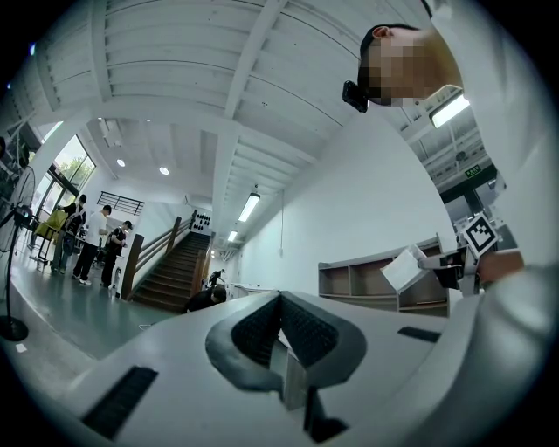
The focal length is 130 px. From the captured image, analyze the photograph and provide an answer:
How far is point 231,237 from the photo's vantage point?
4.709 metres

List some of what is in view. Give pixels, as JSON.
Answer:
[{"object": "white card", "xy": [404, 267]}]

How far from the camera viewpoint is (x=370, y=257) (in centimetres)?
76.2

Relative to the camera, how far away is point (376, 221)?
826mm

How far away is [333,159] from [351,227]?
883mm

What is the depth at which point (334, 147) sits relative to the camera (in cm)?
142.3

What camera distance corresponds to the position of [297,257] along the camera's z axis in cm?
167.5

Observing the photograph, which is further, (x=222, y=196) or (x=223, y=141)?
(x=222, y=196)

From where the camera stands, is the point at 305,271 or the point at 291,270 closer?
the point at 305,271

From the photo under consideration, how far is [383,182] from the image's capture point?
812 mm

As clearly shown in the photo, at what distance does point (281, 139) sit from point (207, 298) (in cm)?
233.2

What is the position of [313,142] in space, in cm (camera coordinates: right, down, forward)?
(46.9, -113.0, 162.0)

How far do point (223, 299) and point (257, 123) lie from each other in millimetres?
2355

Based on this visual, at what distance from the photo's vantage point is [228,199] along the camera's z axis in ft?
9.957

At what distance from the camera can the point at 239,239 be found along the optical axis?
522.7cm

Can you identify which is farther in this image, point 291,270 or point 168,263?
point 168,263

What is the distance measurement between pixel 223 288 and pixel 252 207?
1.571m

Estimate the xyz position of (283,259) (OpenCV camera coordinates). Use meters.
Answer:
(0.067, 0.556, 2.012)
